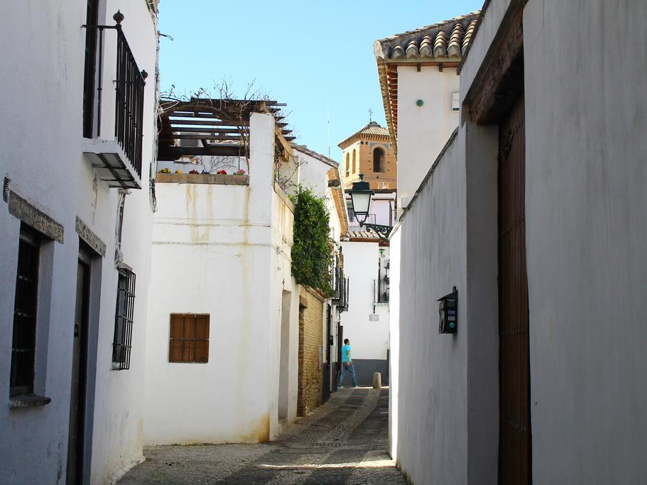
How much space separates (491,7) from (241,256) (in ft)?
32.4

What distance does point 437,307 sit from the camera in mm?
8106

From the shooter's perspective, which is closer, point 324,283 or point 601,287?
point 601,287

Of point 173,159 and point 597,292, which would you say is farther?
point 173,159

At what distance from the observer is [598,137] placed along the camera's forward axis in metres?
3.38

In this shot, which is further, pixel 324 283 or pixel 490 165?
pixel 324 283

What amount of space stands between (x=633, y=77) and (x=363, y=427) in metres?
15.9

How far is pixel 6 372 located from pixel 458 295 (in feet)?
11.2

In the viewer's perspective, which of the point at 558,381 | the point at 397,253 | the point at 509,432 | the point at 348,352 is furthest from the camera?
the point at 348,352

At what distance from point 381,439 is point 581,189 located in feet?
43.5

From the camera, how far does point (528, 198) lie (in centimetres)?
467

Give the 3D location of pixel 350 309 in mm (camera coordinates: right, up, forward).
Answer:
(1204, -2980, 38725)

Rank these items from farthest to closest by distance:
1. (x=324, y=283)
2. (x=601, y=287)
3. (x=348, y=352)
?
(x=348, y=352)
(x=324, y=283)
(x=601, y=287)

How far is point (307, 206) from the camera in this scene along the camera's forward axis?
1856 centimetres

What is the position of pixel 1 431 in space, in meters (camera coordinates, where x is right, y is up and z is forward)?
(-1.97, -1.16, 5.30)

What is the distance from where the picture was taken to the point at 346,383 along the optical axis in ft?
116

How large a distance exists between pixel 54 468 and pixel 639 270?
206 inches

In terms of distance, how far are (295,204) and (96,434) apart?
10.1 metres

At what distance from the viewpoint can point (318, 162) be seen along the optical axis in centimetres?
2291

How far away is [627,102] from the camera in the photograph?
9.89 ft

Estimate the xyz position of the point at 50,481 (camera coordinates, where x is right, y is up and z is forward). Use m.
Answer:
(-2.09, -1.83, 6.63)

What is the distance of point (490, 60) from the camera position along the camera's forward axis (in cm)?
597

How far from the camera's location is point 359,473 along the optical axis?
35.1ft
